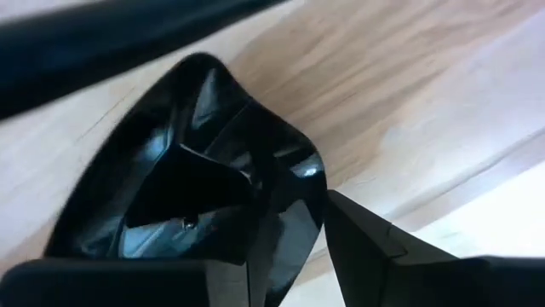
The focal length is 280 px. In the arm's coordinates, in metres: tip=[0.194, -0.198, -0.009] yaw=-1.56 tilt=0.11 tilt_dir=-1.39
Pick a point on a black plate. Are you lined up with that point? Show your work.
Black plate: pixel (204, 170)
Going straight down, the gripper lands at: (299, 204)
Error right in the image ≈ -0.037 m
Error up in the image ≈ 0.014 m
Image right, in the arm's axes = (cos(yaw), sin(yaw)) = (cos(-1.56), sin(-1.56)) = (0.011, -1.000)
Image up, in the arm's axes = (-sin(yaw), cos(yaw)) = (1.000, 0.011)
Move = error right × image right + error up × image up = -0.037 × (0.011, -1.000) + 0.014 × (1.000, 0.011) = (0.014, 0.037) m
Target = tip + move = (0.194, -0.198) + (0.014, 0.037) = (0.208, -0.161) m
Length of the move = √(0.014² + 0.037²) = 0.040 m
Lined up (within 0.02 m)? 0.040 ≥ 0.02, so no
